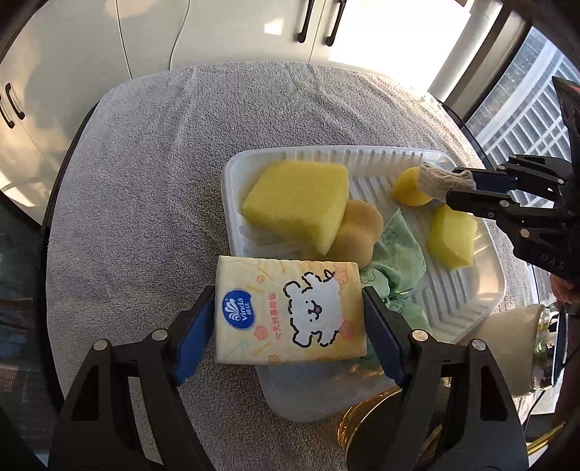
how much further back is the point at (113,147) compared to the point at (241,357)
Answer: 4.1 inches.
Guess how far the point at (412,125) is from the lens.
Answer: 11.3 inches.
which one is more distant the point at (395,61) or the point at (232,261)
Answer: The point at (395,61).
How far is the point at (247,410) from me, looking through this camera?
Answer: 4.7 inches.
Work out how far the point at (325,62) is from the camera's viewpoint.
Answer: 15.3 inches.
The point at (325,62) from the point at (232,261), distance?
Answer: 19.4 inches.
